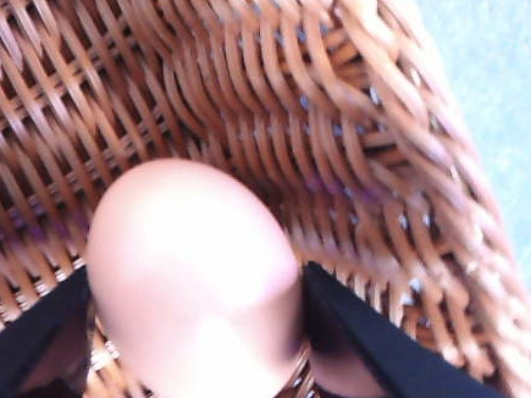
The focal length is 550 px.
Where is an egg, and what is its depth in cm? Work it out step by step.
Location: (193, 264)
Opposite edges: (104, 327), (289, 245)
Size in pixels = √((289 − 104)² + (327 − 245)²) = 202 px
True size ≈ 3.8 cm
Depth = focal length × true size ÷ size in pixels = 550 × 3.8 ÷ 202 = 10.3 cm
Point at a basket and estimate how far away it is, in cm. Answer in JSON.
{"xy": [95, 14], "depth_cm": 13.3}
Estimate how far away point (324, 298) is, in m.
0.104
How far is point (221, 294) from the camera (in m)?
0.094
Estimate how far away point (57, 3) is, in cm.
13.2
